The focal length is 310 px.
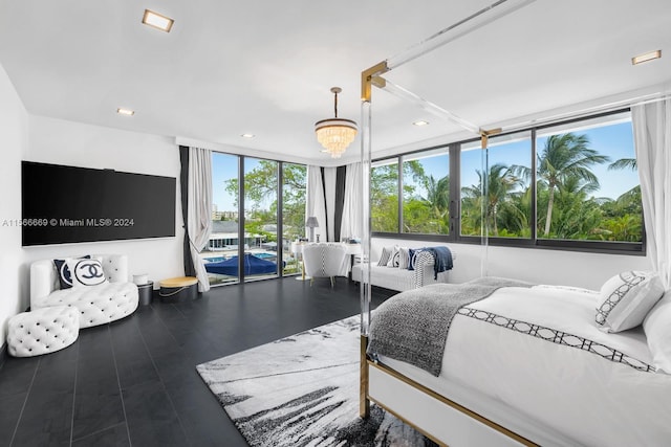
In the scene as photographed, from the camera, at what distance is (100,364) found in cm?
252

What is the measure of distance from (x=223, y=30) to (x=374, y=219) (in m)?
4.28

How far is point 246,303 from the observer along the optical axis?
4289 millimetres

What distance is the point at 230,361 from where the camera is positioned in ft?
8.41

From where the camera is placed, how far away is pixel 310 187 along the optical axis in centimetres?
657

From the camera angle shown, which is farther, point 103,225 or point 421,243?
point 421,243

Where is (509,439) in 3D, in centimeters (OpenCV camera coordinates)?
(71, 89, 126)

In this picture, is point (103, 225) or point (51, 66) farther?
point (103, 225)

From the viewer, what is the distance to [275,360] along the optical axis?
258cm

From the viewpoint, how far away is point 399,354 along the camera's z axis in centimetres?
165

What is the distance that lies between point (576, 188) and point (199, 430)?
4.55m

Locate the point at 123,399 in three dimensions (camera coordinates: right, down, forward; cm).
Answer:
(-141, 117, 205)

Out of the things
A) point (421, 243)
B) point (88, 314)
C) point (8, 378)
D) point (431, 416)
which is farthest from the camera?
point (421, 243)

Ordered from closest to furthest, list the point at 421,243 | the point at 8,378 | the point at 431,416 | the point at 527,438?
1. the point at 527,438
2. the point at 431,416
3. the point at 8,378
4. the point at 421,243

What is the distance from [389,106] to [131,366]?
350 centimetres

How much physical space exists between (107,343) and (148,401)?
4.28 ft

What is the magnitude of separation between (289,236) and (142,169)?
284 cm

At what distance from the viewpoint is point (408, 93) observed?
86.8 inches

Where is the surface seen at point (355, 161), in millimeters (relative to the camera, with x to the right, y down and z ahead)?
(410, -1242, 6180)

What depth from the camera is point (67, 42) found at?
2207 mm

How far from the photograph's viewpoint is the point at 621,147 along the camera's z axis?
3.48 m

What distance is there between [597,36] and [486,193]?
1.68m

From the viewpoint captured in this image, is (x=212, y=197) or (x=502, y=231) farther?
(x=212, y=197)
